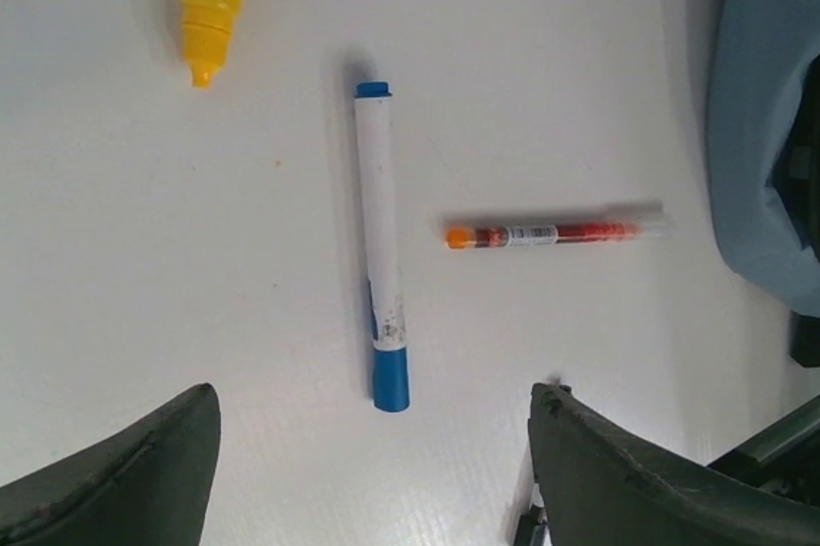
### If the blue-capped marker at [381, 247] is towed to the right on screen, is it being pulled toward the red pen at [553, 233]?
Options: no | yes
yes

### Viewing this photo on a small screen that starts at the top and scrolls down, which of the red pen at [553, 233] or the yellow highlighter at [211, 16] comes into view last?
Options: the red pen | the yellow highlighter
the red pen

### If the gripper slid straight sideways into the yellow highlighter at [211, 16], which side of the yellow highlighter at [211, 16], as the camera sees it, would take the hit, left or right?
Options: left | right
right

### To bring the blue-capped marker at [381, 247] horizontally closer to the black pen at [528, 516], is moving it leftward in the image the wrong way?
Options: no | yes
yes

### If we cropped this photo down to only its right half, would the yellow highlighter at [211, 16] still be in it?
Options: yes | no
no

